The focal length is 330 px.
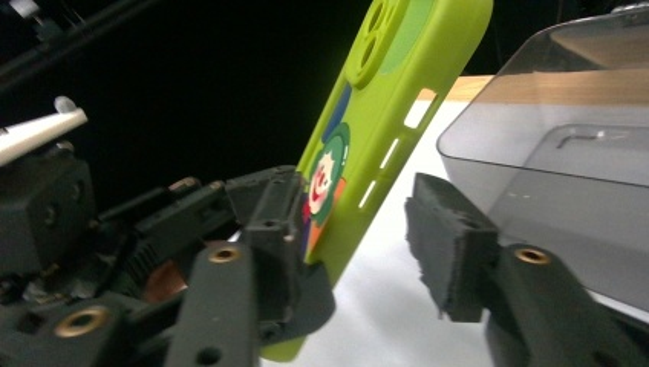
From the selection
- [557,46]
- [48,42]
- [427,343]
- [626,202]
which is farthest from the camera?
[48,42]

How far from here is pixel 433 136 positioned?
1.332 feet

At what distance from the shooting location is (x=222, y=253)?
7.2 cm

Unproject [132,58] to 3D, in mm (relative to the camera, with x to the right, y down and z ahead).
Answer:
(-447, -290, 771)

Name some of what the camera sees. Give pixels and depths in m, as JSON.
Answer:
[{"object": "phone case", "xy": [383, 130], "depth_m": 0.112}]

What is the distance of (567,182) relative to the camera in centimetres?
16.0

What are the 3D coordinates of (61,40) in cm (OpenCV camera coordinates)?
(-54.0, -29.4, 68.1)

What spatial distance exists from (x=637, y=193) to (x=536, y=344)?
5.33 inches

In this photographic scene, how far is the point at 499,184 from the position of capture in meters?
0.19

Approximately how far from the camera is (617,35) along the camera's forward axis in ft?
0.81

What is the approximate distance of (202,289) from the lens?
60 millimetres

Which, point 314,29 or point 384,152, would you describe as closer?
point 384,152

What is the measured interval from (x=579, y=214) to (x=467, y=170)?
0.197 feet

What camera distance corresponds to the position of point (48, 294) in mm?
124

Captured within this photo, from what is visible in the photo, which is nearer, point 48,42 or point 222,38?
point 48,42

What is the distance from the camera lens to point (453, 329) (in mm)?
227

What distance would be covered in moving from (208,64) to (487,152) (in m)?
0.80

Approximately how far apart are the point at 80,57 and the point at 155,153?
0.26 meters
